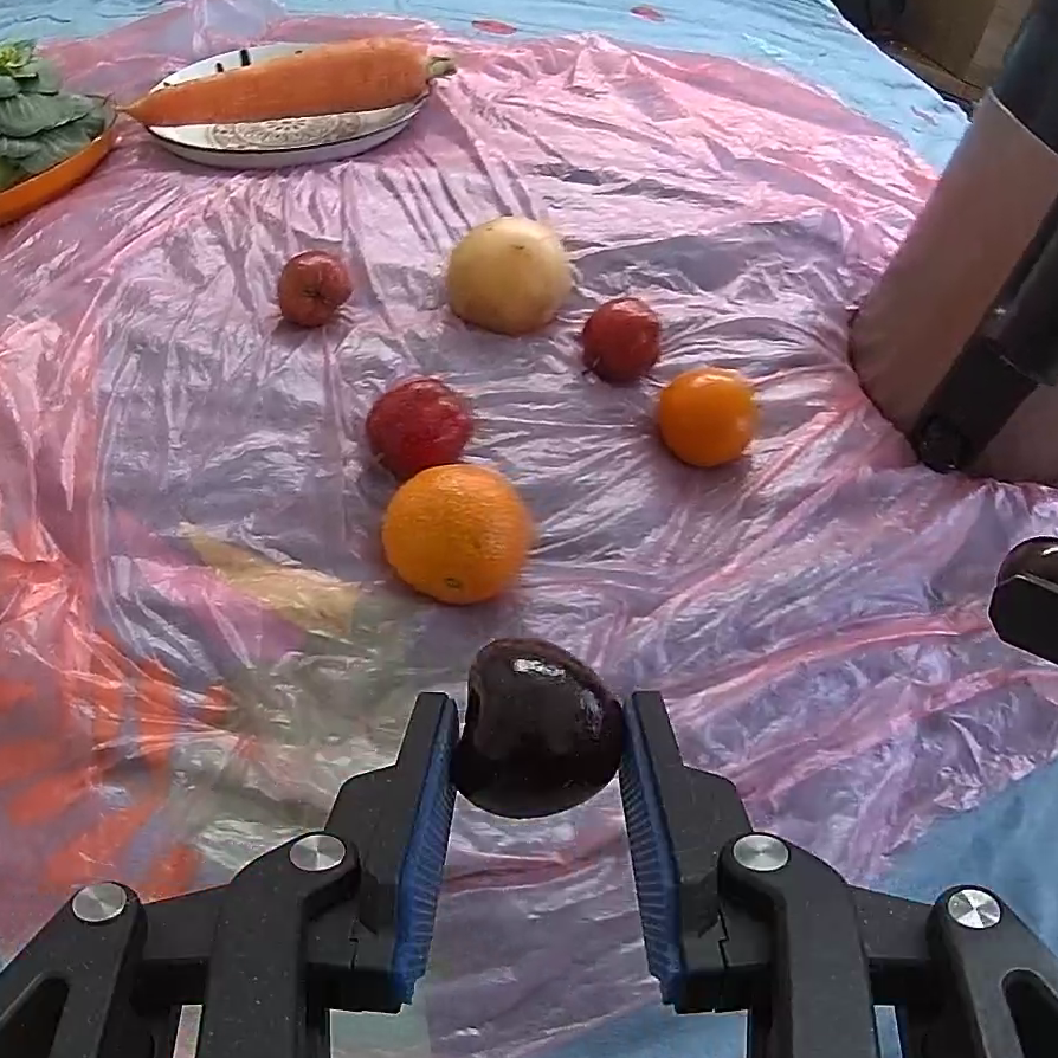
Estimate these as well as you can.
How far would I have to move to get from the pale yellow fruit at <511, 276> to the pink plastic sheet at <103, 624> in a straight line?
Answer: 20.1 cm
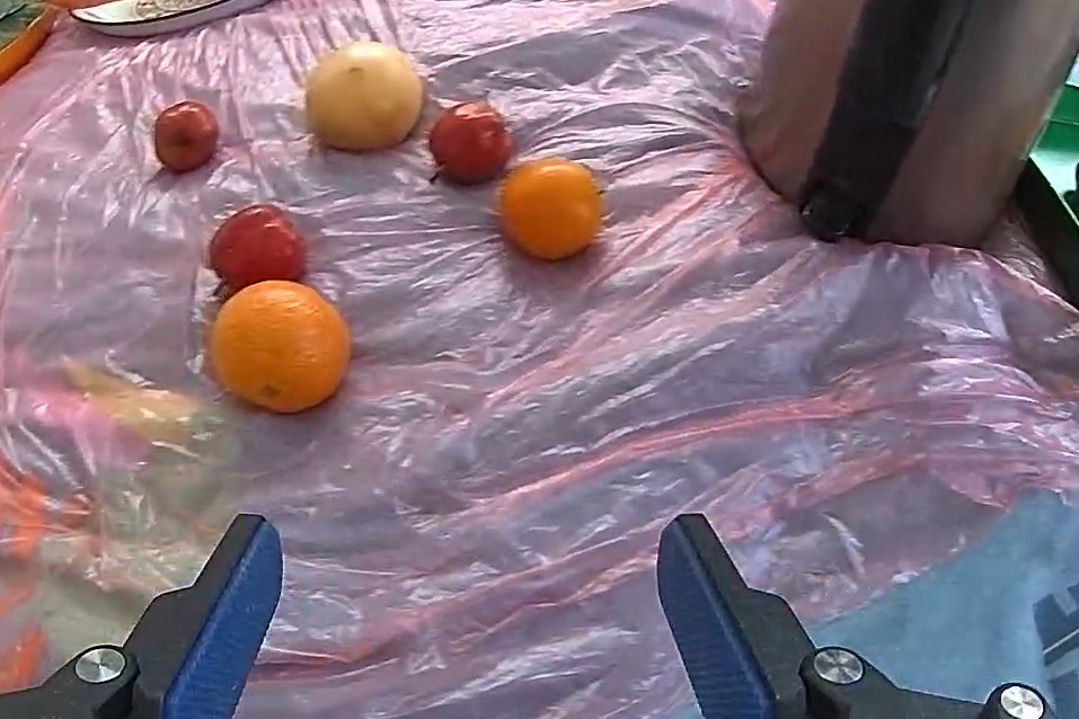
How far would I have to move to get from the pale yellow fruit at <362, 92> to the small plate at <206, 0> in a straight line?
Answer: 20.0 cm
